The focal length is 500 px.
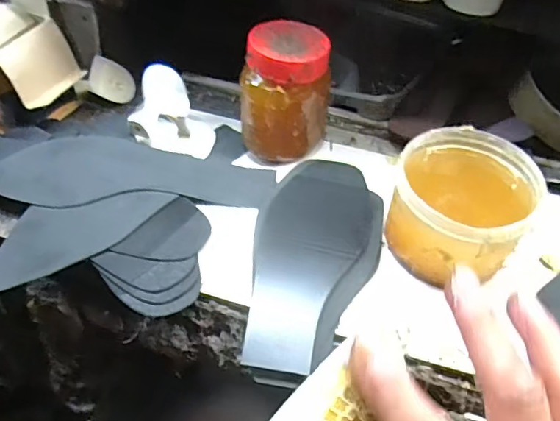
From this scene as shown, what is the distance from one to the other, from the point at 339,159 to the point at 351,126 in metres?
0.072

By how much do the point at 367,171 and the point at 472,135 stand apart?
100 millimetres

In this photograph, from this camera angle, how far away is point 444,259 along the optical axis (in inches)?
14.18

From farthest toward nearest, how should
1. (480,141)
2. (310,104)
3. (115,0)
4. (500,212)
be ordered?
1. (115,0)
2. (310,104)
3. (480,141)
4. (500,212)

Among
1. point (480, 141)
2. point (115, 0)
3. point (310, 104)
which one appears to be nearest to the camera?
point (480, 141)

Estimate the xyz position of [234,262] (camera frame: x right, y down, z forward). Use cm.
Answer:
(-3.6, 4.1, 39.6)

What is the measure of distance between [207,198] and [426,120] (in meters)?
0.246

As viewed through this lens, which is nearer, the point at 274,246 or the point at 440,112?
the point at 274,246

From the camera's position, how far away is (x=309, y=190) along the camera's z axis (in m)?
0.445

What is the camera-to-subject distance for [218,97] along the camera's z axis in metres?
0.561

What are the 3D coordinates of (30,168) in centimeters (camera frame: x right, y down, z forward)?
(-21.7, -3.7, 43.5)

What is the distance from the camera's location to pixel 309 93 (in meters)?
0.436

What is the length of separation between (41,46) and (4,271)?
218 millimetres

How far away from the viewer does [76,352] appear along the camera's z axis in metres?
0.480

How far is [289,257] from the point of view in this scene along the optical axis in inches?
15.54

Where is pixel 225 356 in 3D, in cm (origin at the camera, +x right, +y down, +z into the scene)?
(-4.4, 11.6, 39.7)

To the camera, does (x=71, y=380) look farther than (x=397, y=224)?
Yes

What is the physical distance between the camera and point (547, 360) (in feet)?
0.695

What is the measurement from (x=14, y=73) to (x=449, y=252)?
40.1 cm

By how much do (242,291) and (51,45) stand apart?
31.2cm

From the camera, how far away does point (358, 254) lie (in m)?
0.394

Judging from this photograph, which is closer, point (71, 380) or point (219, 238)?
point (219, 238)

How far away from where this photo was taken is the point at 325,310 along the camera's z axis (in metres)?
0.366
